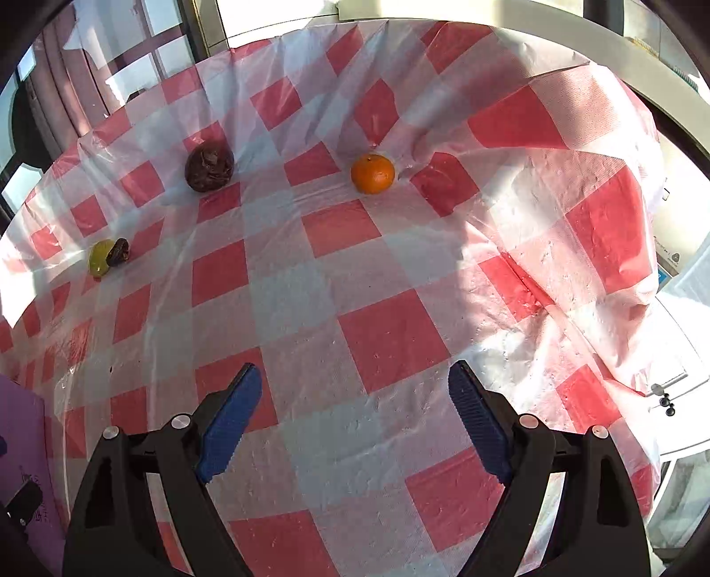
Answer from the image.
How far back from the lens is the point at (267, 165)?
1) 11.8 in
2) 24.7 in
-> 1
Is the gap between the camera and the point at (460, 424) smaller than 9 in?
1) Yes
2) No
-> 1
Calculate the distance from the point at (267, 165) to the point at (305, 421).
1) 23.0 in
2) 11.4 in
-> 2
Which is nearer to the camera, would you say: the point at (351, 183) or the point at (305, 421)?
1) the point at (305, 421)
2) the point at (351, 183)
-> 1
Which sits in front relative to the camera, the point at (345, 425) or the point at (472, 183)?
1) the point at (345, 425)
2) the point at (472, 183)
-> 1
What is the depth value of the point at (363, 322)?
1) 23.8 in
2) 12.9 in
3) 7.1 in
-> 3
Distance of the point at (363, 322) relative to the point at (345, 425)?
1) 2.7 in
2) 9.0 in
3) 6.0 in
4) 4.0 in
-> 1
